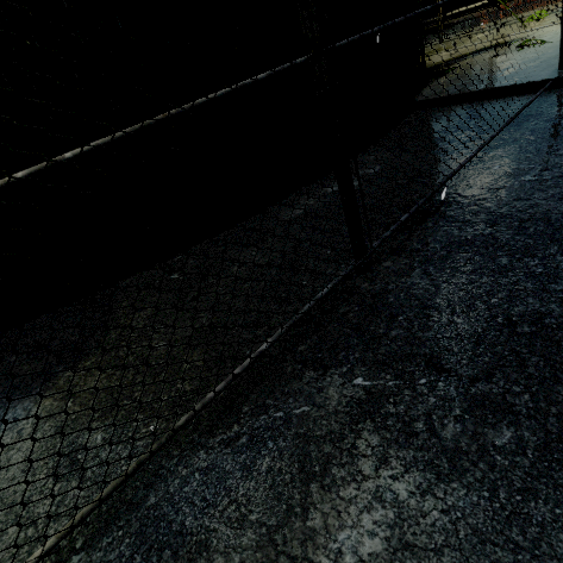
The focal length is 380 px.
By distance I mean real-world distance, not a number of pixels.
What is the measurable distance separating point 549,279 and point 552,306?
252 millimetres

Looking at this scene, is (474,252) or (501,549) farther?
(474,252)

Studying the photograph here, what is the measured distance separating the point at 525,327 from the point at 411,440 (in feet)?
2.94

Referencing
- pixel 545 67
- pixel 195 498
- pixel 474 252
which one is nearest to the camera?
pixel 195 498

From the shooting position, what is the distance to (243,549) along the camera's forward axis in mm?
1516

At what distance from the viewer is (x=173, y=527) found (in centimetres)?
165

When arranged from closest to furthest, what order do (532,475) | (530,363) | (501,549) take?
1. (501,549)
2. (532,475)
3. (530,363)

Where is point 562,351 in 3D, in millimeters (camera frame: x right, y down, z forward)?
(1294, 324, 1905)

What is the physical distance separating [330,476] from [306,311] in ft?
3.46

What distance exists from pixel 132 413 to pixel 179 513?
78 cm

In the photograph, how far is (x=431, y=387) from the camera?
1920 mm

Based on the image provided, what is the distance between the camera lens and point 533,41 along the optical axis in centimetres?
788

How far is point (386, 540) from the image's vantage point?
4.70ft

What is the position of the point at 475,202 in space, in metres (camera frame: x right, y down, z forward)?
(1.61, -0.66, 3.32)

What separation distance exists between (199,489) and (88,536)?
1.77 ft

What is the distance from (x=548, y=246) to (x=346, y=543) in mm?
2182

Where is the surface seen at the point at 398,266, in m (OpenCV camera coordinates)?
(0.83, -0.12, 2.85)

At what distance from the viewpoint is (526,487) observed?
1486 mm

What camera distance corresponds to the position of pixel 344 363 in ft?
7.19

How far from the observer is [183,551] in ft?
5.12

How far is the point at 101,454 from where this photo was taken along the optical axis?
2091mm

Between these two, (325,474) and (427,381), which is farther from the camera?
(427,381)

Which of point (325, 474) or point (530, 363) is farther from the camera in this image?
point (530, 363)
